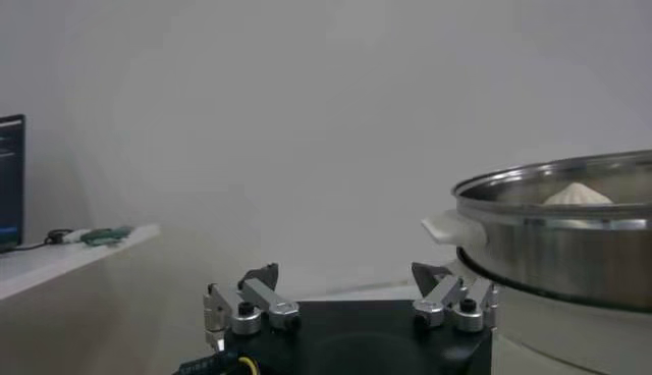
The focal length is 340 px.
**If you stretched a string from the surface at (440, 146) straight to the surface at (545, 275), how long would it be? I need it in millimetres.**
around 421 mm

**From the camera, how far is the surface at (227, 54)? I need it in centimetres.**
around 66.5 cm

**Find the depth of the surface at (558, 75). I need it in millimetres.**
around 601 mm

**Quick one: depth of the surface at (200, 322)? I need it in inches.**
around 29.6 in

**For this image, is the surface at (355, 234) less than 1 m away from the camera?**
yep

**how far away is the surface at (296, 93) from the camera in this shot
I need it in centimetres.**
around 66.1 cm

